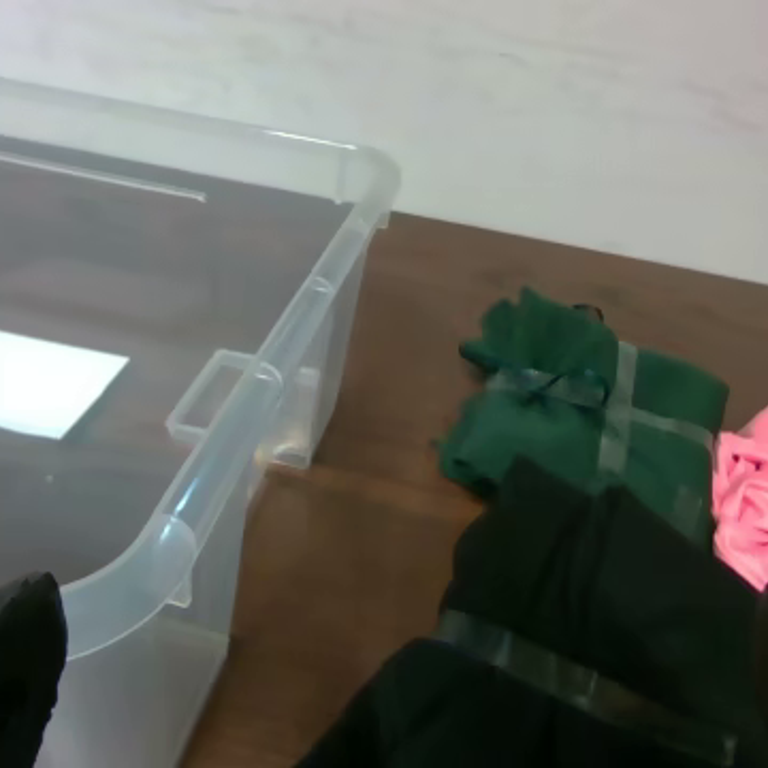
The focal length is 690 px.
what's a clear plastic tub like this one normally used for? storing and organizing things
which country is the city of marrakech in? marrakech is in morocco.
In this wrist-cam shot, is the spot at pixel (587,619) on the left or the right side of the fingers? right
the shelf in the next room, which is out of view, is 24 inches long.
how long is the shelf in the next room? the shelf in the next room is 24 inches long.
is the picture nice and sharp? no, it looks a bit soft and blurry overall.
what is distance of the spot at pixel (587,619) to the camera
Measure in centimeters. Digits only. 23.6
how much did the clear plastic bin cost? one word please unknown
